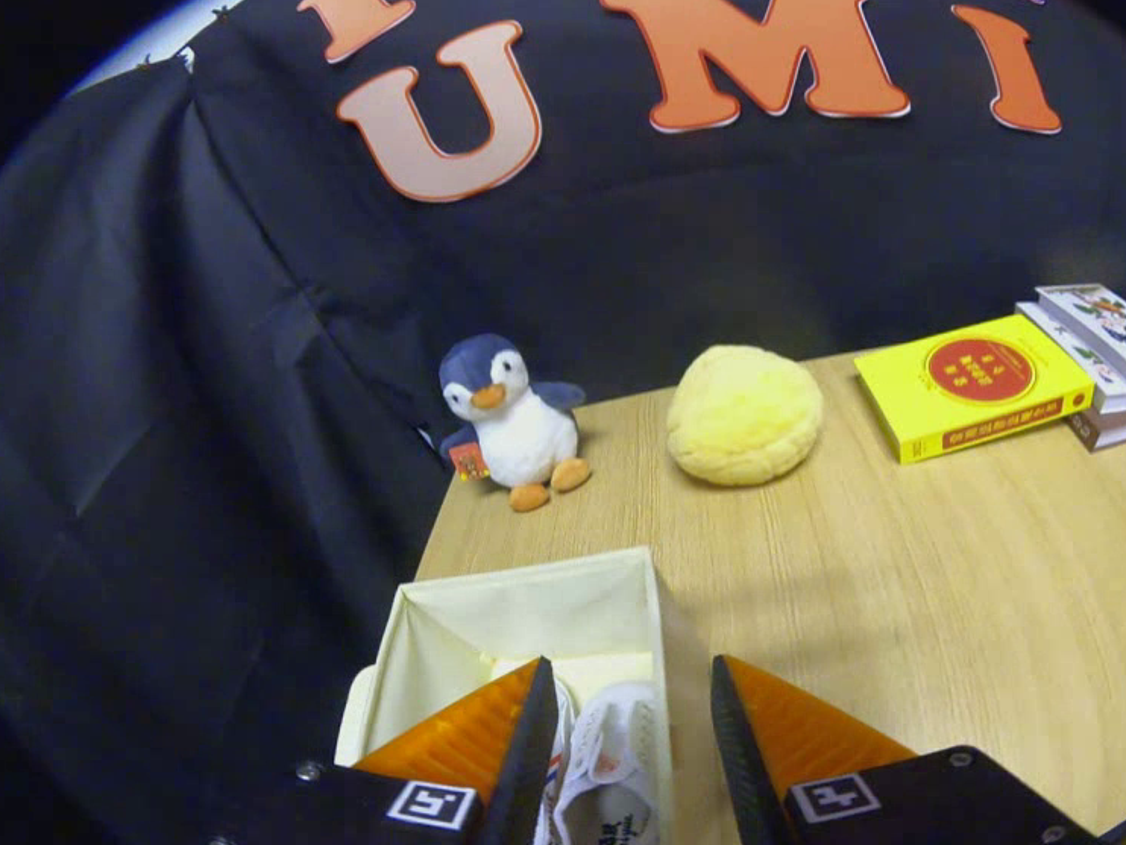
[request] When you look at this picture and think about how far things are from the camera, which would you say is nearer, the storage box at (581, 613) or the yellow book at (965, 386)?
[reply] the storage box
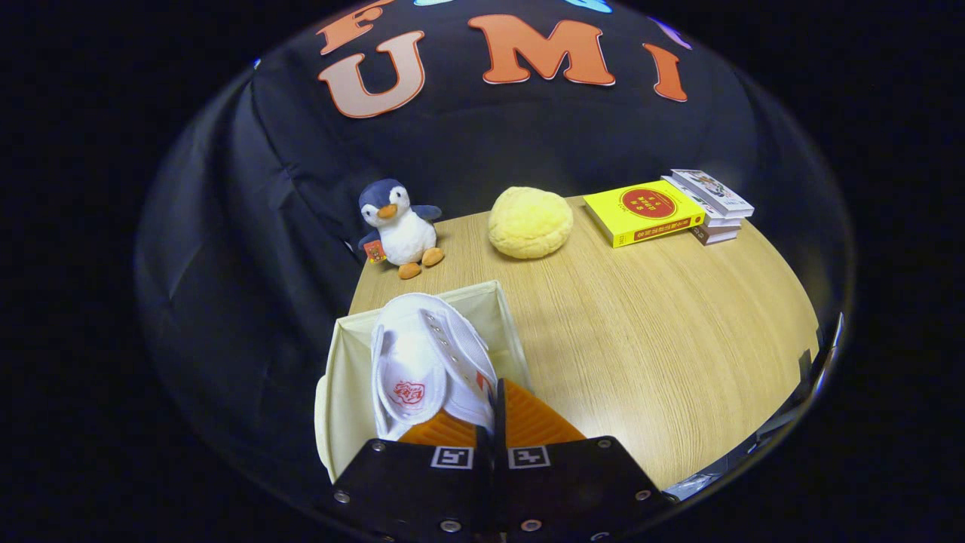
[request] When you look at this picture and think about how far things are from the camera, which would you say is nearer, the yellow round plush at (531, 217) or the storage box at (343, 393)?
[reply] the storage box
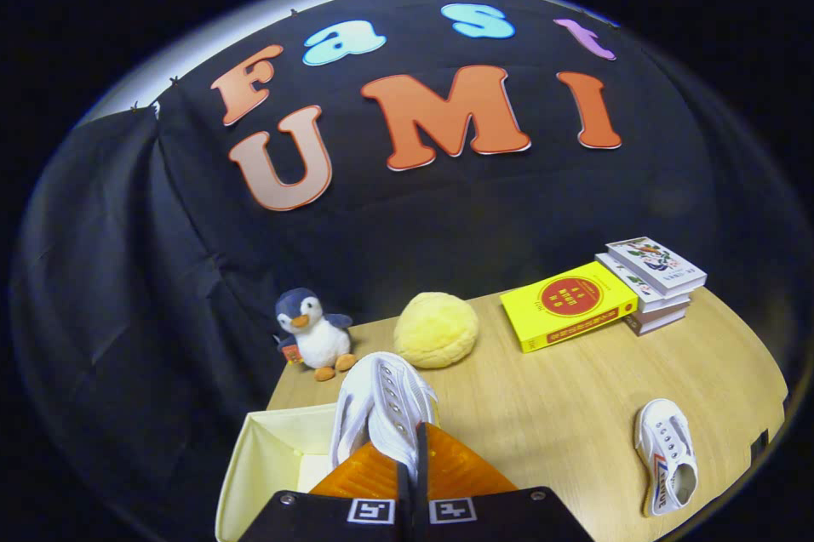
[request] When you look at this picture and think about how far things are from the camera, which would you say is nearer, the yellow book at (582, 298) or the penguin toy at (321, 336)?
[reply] the yellow book
